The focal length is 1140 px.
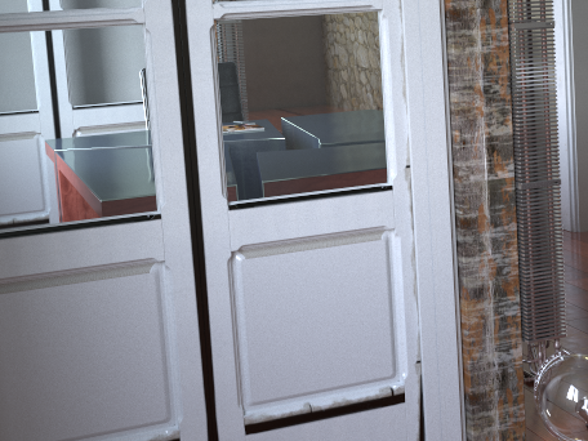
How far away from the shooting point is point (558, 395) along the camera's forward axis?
2664 millimetres

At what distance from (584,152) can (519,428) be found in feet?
8.80

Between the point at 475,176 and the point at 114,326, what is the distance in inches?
35.9

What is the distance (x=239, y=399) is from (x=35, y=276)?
54 cm

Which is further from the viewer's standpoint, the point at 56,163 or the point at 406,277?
the point at 406,277

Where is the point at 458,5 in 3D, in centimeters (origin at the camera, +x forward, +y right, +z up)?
(267, 39, 51)

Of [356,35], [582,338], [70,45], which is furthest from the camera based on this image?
[582,338]

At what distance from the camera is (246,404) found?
273 cm

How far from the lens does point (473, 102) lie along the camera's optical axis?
8.94 ft

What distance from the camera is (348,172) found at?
2703 millimetres

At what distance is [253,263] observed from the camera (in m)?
2.67

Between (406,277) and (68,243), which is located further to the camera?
(406,277)

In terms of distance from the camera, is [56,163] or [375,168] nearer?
[56,163]

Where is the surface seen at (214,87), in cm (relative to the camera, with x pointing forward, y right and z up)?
(257, -18, 30)

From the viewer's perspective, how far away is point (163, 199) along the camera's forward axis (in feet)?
8.46

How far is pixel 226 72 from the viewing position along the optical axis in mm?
2579

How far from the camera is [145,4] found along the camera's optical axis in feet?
8.17

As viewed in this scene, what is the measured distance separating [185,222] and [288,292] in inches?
11.9

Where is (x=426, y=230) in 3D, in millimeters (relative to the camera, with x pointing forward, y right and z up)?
(2756, 319, -24)

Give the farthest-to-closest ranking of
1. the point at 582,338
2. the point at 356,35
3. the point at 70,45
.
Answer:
1. the point at 582,338
2. the point at 356,35
3. the point at 70,45

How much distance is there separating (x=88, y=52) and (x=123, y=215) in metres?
0.36

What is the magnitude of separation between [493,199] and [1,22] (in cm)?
120

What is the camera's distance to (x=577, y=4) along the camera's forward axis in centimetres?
519
